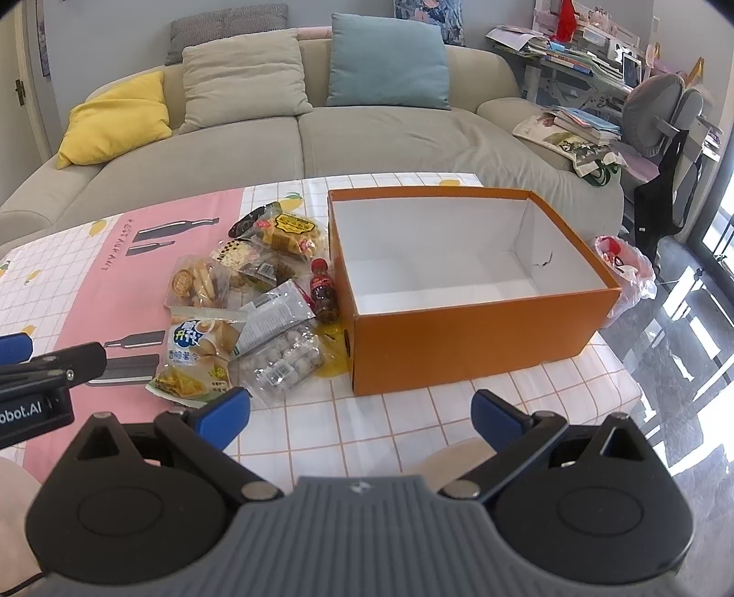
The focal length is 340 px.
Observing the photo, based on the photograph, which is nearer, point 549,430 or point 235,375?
point 549,430

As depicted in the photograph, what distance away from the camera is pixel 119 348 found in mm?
369

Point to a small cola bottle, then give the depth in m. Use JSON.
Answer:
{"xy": [322, 292], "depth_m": 0.413}

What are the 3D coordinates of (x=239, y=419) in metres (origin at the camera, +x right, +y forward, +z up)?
(-0.046, 0.119, -0.040)

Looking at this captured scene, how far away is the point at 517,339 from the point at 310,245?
0.300 m

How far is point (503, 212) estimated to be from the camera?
18.14 inches

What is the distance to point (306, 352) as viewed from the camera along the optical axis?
363 mm

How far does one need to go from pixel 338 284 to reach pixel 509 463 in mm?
307

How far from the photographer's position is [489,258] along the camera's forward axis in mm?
501

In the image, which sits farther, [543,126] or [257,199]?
[543,126]

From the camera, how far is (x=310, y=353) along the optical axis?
0.362m

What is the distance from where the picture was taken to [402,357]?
0.989 ft

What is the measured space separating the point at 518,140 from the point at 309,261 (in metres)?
0.913

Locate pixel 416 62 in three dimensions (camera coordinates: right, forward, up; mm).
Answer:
(196, 1012, 913)

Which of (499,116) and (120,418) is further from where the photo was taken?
(499,116)

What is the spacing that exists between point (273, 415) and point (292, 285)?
0.159 meters

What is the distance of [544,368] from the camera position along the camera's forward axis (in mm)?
368

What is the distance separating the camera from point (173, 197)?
2.149 feet
